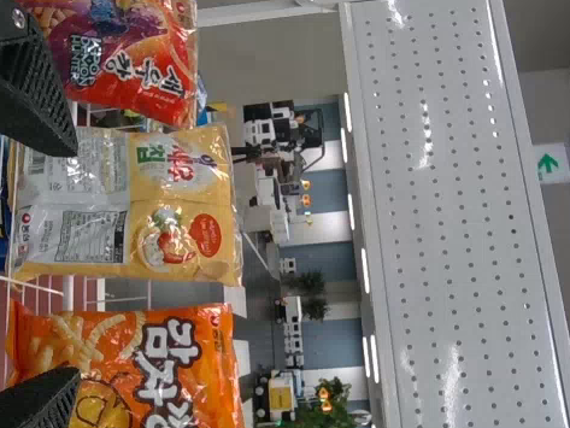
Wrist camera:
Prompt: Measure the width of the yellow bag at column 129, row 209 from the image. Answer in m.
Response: Approx. 0.150 m

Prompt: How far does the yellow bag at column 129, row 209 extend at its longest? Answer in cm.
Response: Approx. 21.3 cm

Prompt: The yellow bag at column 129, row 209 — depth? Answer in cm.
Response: Approx. 47.0 cm

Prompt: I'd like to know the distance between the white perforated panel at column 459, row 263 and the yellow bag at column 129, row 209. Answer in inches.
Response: Approx. 13.5 in

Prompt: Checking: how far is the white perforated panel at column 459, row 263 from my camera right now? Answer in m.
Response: Approx. 0.497 m

